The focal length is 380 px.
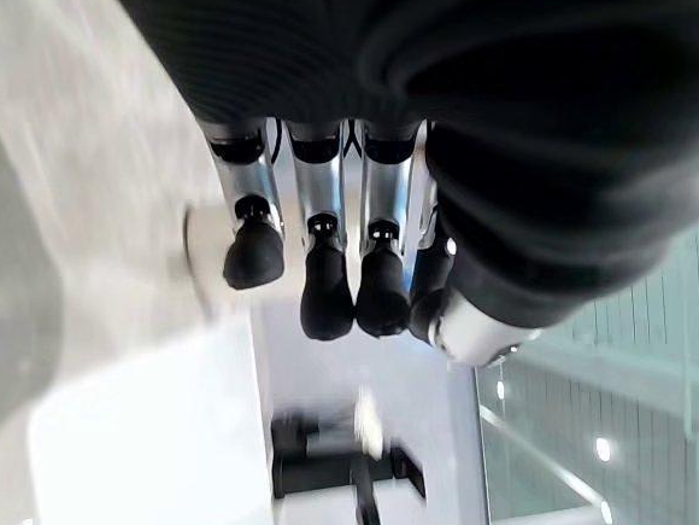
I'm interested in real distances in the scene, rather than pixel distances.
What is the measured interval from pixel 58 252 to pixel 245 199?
0.077 meters

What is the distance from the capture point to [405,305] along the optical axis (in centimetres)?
12.7

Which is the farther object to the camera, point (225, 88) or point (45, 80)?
point (45, 80)

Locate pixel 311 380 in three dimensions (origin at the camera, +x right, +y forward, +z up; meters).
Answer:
(-0.058, 0.570, -0.182)

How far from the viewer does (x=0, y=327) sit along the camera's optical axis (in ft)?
0.372

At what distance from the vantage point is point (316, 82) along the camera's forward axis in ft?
0.227

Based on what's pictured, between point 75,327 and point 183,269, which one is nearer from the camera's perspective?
point 75,327

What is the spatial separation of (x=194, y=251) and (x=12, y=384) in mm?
197

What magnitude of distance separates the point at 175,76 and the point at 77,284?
0.121m

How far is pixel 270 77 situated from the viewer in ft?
0.229

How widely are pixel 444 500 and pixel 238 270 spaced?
66.0 centimetres

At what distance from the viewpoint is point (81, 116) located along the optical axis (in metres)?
0.169

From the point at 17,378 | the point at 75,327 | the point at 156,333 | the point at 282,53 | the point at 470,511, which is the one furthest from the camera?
the point at 470,511

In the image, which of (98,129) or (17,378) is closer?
(17,378)

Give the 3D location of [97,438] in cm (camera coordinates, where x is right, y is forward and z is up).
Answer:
(-10.5, 15.7, -7.4)

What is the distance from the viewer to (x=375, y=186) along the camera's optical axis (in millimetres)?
133

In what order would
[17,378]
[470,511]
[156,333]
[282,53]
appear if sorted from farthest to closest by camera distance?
[470,511]
[156,333]
[17,378]
[282,53]

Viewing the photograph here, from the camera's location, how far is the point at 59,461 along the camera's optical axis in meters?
0.132

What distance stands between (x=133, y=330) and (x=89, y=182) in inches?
2.99

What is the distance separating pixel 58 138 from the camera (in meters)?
0.151

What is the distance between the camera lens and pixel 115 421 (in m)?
0.173

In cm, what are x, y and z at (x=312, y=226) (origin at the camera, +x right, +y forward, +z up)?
(-1.4, 15.0, 1.4)

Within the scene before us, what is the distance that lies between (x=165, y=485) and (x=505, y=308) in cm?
23.2
